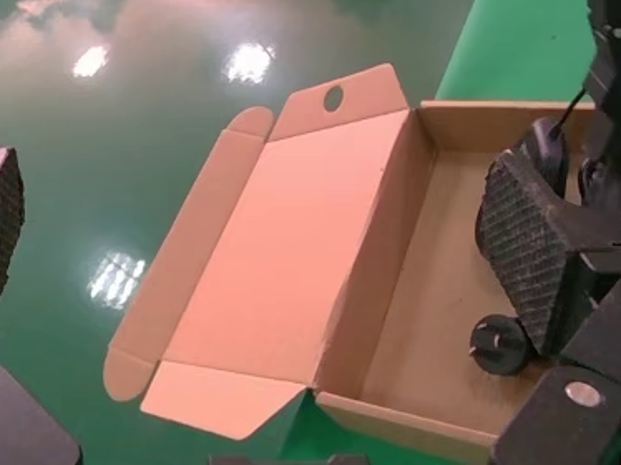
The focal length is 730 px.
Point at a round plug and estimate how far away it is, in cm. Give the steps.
Pixel: (497, 337)
Edge pixels: (485, 317), (514, 376)
Span in the image = sqrt((514 - 485)^2 + (376 - 317)^2) = 66 px
Physical span ≈ 3.7 cm
Depth = focal length * physical span / span in the image = 730 * 3.7 / 66 = 40.9 cm
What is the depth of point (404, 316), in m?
0.495
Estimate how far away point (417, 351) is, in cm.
47.3
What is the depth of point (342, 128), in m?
0.592
